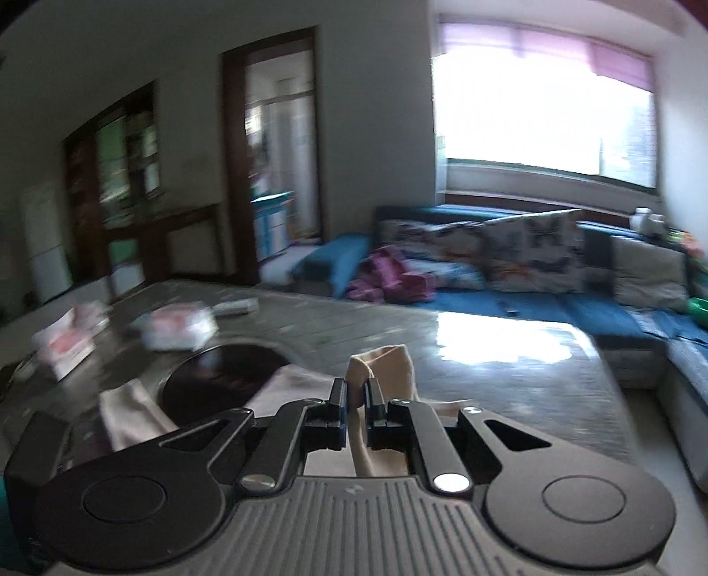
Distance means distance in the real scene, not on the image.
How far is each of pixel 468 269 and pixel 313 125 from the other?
1.40 m

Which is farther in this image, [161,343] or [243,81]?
[243,81]

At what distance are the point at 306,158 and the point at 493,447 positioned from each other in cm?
472.1

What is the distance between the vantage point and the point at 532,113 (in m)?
2.10

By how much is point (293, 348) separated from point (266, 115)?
13.684ft

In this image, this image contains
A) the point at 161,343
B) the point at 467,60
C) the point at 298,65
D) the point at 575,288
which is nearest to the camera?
the point at 161,343

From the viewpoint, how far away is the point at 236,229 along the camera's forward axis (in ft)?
8.27

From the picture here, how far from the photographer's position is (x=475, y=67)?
6.811 ft

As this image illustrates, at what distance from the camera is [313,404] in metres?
0.11

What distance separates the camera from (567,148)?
82.83 inches

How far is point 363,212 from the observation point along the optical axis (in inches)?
84.45

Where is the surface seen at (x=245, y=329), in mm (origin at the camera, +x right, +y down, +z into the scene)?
(-221, 47, 646)

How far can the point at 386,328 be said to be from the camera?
62.6 cm

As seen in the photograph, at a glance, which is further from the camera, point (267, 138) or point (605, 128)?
point (267, 138)

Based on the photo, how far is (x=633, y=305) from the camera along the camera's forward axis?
137.9cm

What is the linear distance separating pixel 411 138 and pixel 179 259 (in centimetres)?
222.6

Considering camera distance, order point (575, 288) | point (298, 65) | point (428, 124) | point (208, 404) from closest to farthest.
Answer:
1. point (208, 404)
2. point (575, 288)
3. point (428, 124)
4. point (298, 65)

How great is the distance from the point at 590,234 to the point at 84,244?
5.47 m

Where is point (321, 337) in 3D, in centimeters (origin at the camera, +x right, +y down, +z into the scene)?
(-6.0, 5.8, 60.7)

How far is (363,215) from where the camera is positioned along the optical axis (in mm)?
2151

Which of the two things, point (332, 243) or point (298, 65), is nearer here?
point (332, 243)

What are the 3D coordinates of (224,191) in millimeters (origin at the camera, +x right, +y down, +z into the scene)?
(-1046, -926, 2404)

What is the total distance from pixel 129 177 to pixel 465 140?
3381mm
